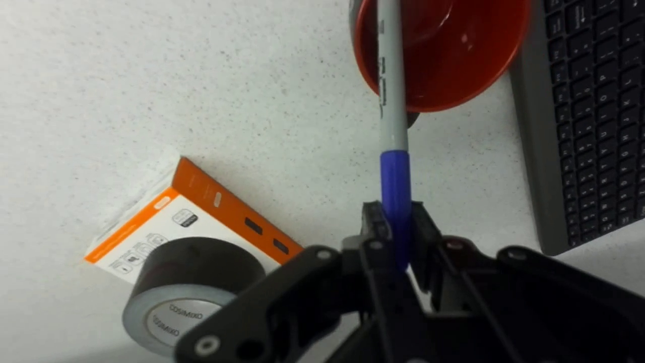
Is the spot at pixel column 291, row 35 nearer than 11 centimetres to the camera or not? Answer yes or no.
no
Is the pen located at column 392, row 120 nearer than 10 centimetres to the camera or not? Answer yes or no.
no
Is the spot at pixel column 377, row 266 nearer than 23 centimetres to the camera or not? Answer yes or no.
yes
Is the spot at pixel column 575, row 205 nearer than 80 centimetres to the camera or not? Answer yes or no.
yes
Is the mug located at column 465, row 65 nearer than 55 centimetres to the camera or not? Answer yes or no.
yes
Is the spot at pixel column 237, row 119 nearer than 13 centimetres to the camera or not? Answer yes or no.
no
